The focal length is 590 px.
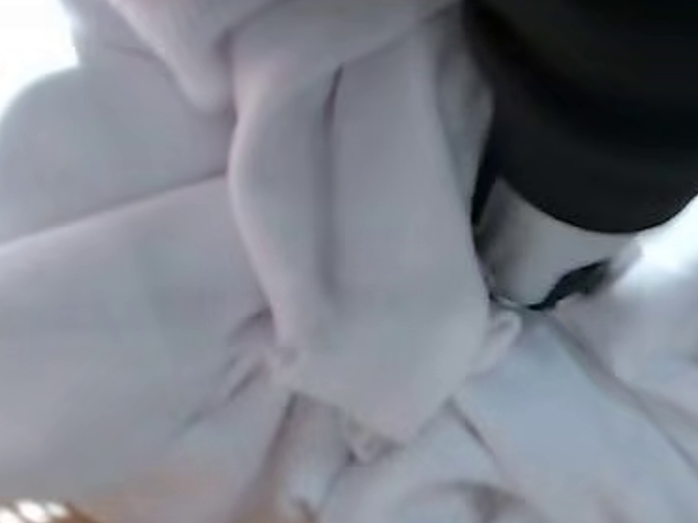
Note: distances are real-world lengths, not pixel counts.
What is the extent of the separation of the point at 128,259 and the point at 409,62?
5.3 cm

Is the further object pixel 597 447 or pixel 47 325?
pixel 597 447

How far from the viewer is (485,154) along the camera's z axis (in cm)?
8.8

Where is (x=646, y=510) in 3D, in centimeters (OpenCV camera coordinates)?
(5.7, 4.8, 12.3)

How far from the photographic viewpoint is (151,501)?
11.0cm

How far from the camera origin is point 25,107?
0.09m

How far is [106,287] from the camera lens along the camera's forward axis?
93 mm

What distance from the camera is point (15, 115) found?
88 millimetres

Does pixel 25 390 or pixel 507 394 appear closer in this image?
pixel 25 390

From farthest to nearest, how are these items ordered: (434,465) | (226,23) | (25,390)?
1. (434,465)
2. (25,390)
3. (226,23)

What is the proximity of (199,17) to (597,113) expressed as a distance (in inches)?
1.99

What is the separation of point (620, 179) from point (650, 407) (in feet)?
0.23

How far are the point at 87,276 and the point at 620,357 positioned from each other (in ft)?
0.34

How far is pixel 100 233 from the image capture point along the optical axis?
0.09m

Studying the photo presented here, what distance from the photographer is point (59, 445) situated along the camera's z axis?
0.10 metres

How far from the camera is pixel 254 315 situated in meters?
0.10

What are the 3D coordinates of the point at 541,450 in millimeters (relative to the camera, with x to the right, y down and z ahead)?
(37, 36, 120)

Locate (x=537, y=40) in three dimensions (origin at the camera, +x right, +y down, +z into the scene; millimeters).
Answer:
(20, -24, 64)

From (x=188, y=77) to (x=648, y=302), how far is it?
0.325 feet

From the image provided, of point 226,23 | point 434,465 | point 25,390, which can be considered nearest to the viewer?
point 226,23

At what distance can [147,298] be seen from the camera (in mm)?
94

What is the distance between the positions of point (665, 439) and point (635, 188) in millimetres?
70

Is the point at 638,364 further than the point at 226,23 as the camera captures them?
Yes
